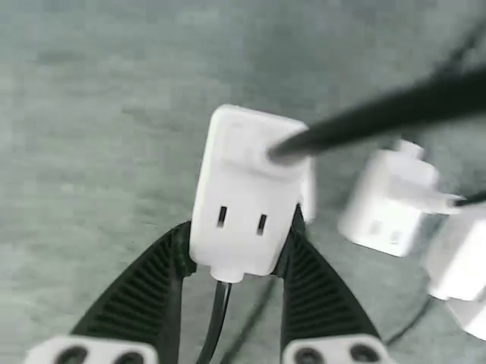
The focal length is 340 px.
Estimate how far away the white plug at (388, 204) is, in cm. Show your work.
True size ≈ 5.5 cm
Edges: (349, 239), (433, 166)
Size in pixels = √((433 − 349)² + (239 − 166)²) = 111 px
Depth = focal length × true size ÷ size in pixels = 340 × 5.5 ÷ 111 = 16.8 cm
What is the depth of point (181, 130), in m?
0.180
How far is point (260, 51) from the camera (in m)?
0.168
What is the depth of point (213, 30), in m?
0.166
